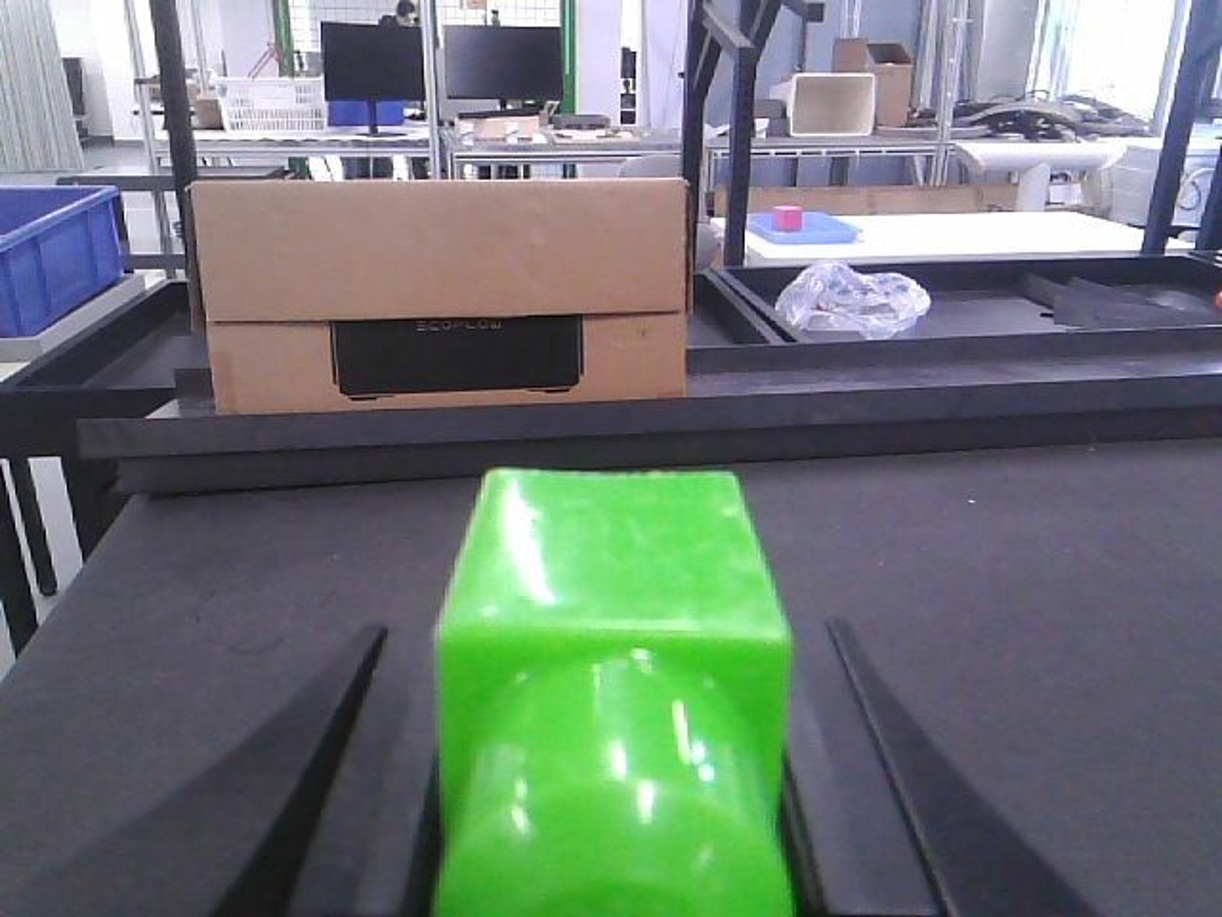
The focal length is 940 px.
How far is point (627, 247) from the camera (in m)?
0.884
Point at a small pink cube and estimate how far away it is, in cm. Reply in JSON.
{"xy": [787, 224], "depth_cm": 219.0}
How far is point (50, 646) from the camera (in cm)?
67.2
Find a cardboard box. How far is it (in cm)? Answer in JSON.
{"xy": [438, 285], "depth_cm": 86.6}
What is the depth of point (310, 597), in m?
0.722
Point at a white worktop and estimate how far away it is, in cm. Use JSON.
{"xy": [993, 232], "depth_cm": 221.7}
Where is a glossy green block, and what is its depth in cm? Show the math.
Location: (611, 574)
Edge pixels: (438, 692), (787, 692)
Span in pixels = 787 - 438 = 349 px
True span ≈ 3.3 cm
Distance = focal length · true span / span in pixels = 940 · 3.3 / 349 = 8.9 cm
